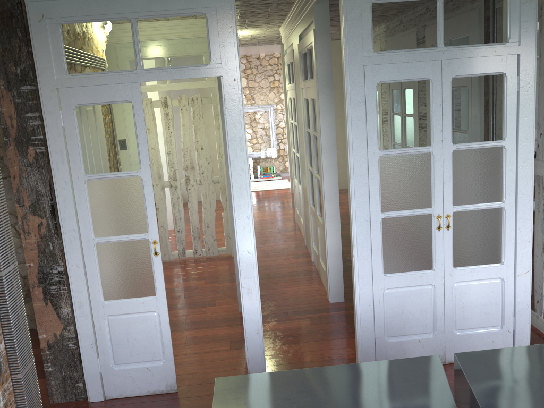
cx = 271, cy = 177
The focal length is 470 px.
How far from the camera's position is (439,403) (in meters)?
2.06

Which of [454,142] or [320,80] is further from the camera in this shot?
[320,80]

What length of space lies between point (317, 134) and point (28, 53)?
248cm

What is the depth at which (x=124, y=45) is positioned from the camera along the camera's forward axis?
2.95m

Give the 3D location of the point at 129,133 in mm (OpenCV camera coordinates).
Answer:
(-921, -286, 3048)

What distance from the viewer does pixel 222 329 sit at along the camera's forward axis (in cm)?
423

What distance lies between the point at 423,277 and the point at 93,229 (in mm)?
2301

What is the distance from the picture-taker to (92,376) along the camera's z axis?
3.29 metres

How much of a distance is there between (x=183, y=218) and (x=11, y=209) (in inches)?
85.4

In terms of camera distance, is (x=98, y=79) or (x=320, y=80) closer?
(x=98, y=79)

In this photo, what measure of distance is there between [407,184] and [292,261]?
2.84 meters

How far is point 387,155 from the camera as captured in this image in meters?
3.17

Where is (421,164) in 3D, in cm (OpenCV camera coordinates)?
(102, -9, 320)

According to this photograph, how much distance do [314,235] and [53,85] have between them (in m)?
3.42

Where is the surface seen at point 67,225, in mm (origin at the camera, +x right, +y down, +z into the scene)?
(-1349, 315, 3099)

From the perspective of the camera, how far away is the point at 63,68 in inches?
116

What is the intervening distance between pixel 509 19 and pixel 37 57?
3.01 meters

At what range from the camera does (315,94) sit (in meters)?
4.35

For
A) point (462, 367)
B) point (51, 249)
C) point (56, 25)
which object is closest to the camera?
point (462, 367)

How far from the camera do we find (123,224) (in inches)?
124

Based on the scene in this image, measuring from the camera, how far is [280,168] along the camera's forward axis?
11.7m

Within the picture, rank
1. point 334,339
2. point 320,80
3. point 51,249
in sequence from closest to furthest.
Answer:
1. point 51,249
2. point 334,339
3. point 320,80
